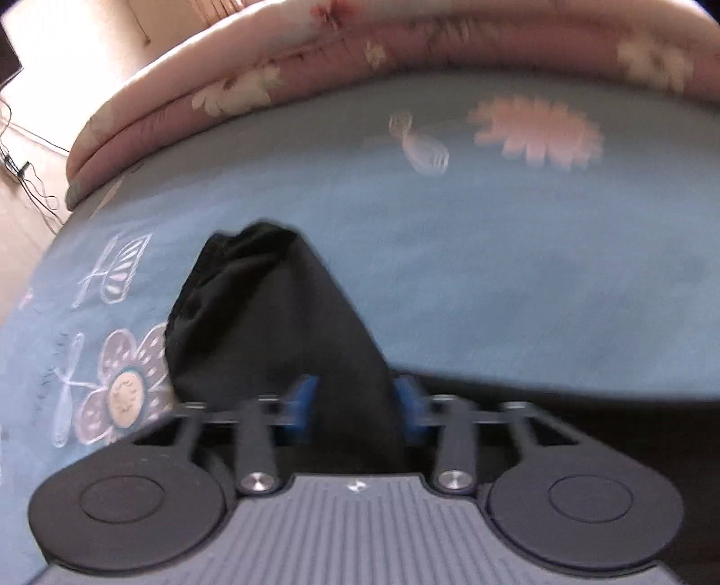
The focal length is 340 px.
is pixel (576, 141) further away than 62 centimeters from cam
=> No.
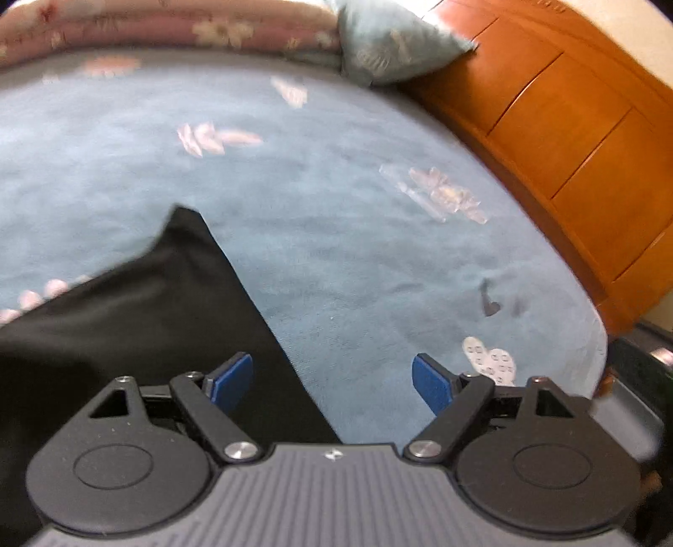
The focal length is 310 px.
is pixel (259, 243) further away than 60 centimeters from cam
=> No.
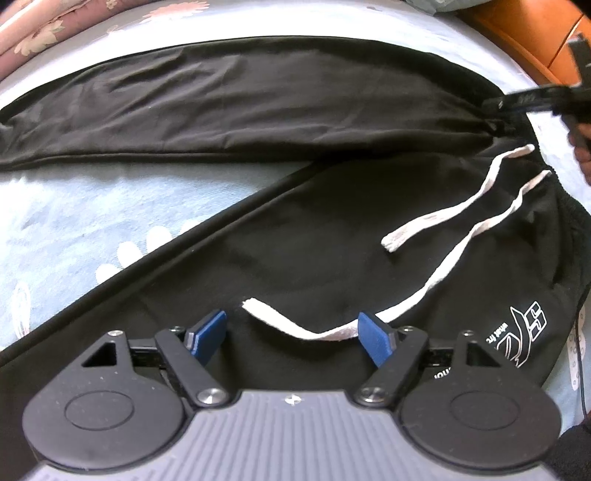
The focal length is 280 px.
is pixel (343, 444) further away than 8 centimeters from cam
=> No.
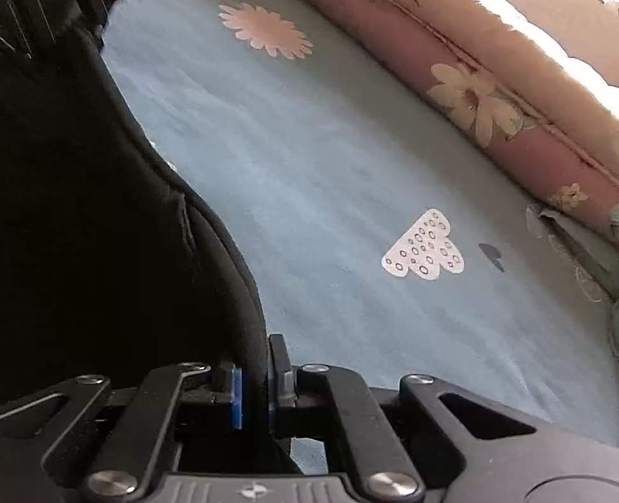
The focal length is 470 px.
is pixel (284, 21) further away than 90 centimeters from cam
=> No.
